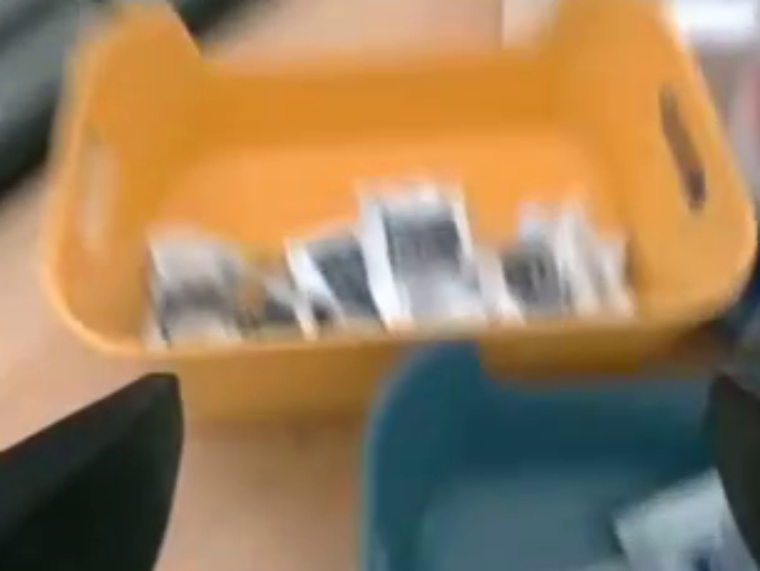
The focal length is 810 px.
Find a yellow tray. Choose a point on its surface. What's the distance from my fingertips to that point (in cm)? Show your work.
Where the fingertips would meet: pixel (441, 399), depth ≈ 11.0 cm
Yellow tray: pixel (237, 150), depth ≈ 33.1 cm
Ahead = object depth - fingertip depth = 33.1 - 11.0 = 22.1 cm
Right of the fingertips ≈ -6.4 cm
Down from the fingertips ≈ -6.4 cm
Total distance = sqrt(ahead^2 + right^2 + down^2) = sqrt(22.1^2 + (-6.4)^2 + (-6.4)^2) = 23.9 cm
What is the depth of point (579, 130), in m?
0.323
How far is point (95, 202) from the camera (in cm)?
25.6
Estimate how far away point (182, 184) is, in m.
0.321
